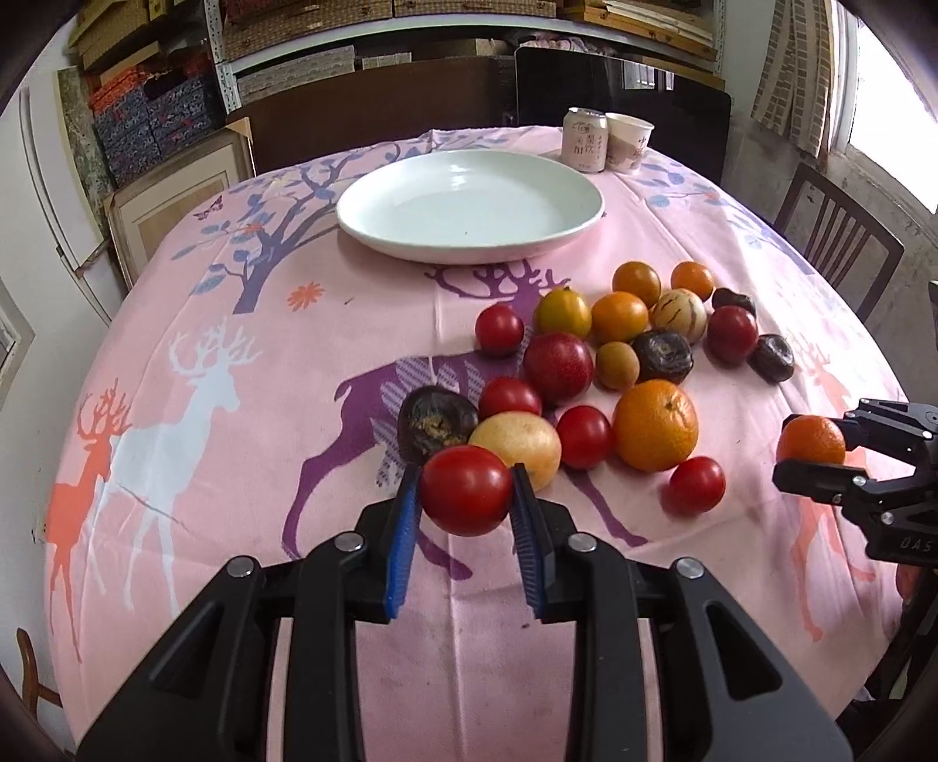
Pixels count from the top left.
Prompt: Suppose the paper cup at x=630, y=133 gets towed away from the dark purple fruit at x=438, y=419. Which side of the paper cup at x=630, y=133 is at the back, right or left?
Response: left

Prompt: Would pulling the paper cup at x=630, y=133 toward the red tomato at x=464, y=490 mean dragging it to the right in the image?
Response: no

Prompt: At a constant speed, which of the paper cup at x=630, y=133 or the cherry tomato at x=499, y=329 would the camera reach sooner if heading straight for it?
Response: the cherry tomato

